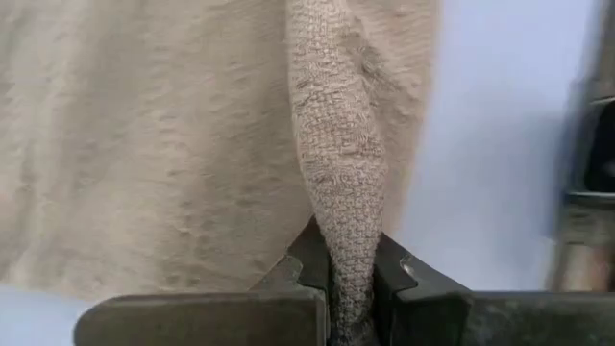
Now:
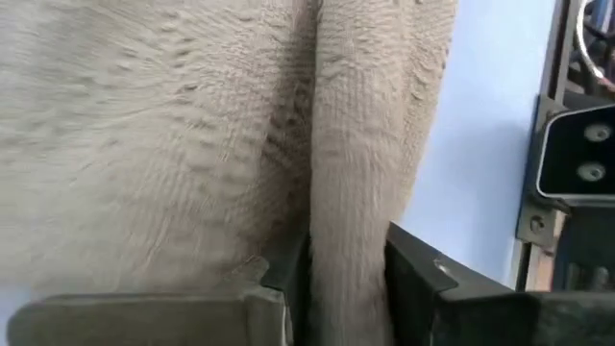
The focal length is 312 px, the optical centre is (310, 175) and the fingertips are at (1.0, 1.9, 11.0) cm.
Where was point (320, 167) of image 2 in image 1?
[312, 192]
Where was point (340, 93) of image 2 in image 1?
[314, 118]
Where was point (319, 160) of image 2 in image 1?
[310, 186]
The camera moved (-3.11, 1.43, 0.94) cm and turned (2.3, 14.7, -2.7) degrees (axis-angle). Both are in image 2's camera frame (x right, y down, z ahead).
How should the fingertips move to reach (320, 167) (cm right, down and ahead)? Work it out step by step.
Match in image 1: (312, 192)
Lens distortion: small
Corrected for the turn = (312, 192) rotated by (-2.3, -14.7, 2.7) degrees = (229, 204)
Shift in x = 229 - 320 = -91 px
Pixels from centre = 229 - 310 = -81 px
Depth = (focal length * move right - pixels from centre * move ahead) / shift = (312 * (-3.11) - (-81) * 0.94) / (-91) = (-970.32 - (-76.14)) / (-91) = -894.18 / (-91) = 9.8 cm
Right of the camera = (x - centre x) * depth / focal length = (320 - 310) * 9.8 / 312 = 0.3 cm
Down from the camera = (y - centre y) * depth / focal length = (167 - 175) * 9.8 / 312 = -0.3 cm
Offset = (right, down, depth) - fingertips = (0.3, -0.3, 9.8) - (1.0, 1.9, 11.0) = (-0.7, -2.2, -1.2) cm
Between the fingers? no
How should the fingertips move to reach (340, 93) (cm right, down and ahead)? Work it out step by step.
Match in image 1: (314, 118)
Lens distortion: small
Corrected for the turn = (314, 118) rotated by (-2.3, -14.7, 2.7) degrees = (235, 128)
Shift in x = 235 - 340 = -105 px
Pixels from centre = 235 - 310 = -75 px
Depth = (focal length * move right - pixels from centre * move ahead) / shift = (312 * (-3.11) - (-75) * 0.94) / (-105) = (-970.32 - (-70.5)) / (-105) = -899.82 / (-105) = 8.6 cm
Right of the camera = (x - centre x) * depth / focal length = (340 - 310) * 8.6 / 312 = 0.8 cm
Down from the camera = (y - centre y) * depth / focal length = (93 - 175) * 8.6 / 312 = -2.3 cm
Offset = (right, down, depth) - fingertips = (0.8, -2.3, 8.6) - (1.0, 1.9, 11.0) = (-0.2, -4.2, -2.4) cm
Between the fingers? no
